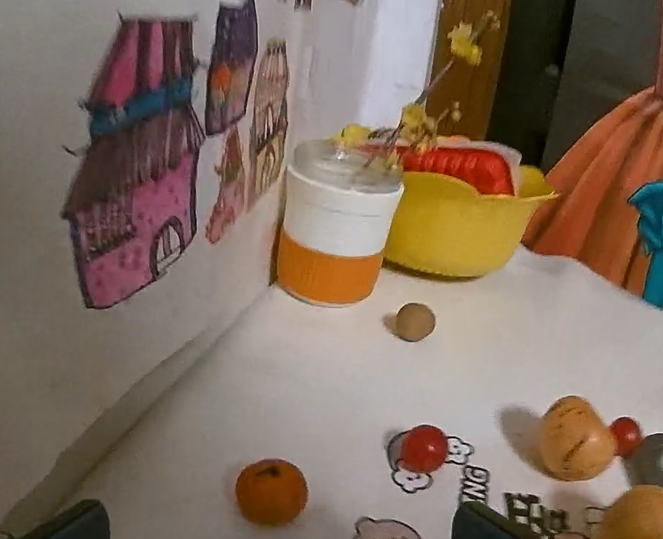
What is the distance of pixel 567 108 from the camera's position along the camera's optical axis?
0.75 m

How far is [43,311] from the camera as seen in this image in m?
0.16

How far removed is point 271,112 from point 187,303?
0.14 m

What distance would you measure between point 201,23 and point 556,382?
321mm

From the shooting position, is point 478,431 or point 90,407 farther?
point 478,431

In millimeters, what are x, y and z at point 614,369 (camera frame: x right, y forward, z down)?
(236, 396, 71)

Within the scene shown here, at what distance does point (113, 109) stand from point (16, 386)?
99 mm

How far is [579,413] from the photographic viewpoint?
255 millimetres

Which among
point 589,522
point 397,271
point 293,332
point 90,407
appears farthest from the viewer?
point 397,271

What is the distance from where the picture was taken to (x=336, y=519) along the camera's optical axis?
0.21 metres

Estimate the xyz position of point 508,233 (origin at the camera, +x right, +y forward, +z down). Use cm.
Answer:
(15.3, 45.0, -3.5)

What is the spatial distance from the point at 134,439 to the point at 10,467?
9.4 centimetres

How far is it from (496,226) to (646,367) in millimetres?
182

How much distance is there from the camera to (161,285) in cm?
22.5

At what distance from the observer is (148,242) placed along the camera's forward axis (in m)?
0.21

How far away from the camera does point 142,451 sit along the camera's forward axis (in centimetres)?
22.5

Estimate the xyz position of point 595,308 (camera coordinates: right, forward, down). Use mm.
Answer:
(268, 500, 29)

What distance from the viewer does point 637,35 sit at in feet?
2.21

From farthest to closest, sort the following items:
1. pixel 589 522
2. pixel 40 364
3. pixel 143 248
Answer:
pixel 589 522, pixel 143 248, pixel 40 364

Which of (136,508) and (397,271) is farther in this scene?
(397,271)

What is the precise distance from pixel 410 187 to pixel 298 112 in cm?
10.2

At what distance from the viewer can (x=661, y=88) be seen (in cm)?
69.4

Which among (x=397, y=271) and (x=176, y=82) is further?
(x=397, y=271)
